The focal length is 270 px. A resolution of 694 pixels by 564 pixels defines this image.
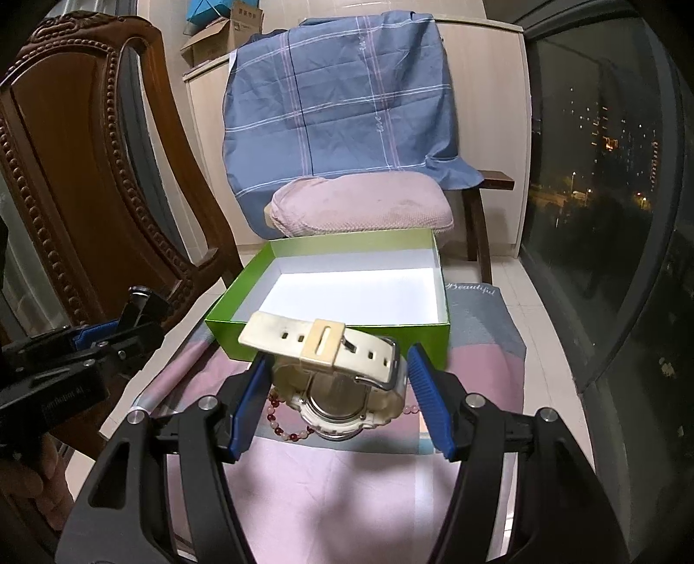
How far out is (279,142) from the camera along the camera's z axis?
94.4 cm

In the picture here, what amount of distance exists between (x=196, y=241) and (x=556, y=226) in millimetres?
1637

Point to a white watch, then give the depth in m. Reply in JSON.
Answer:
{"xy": [347, 386], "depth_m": 0.122}

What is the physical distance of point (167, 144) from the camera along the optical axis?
0.992 feet

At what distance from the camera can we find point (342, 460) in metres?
0.201

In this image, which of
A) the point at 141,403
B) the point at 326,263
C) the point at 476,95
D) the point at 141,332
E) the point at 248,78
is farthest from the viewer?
the point at 248,78

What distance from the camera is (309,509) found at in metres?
0.163

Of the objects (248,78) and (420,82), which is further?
(248,78)

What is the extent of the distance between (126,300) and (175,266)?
8.9 cm

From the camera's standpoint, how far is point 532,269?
0.976 meters

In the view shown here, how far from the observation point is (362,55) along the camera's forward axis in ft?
2.408

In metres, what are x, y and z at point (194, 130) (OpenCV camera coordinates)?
(-0.774, -0.786, 1.062)

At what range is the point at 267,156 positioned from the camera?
0.949 meters

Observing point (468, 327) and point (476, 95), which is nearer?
point (468, 327)

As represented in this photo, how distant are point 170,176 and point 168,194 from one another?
0.326 ft

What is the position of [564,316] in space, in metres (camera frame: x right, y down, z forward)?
(0.781, 0.122, 0.701)

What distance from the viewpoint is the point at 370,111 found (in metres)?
0.863

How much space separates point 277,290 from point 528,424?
416 mm
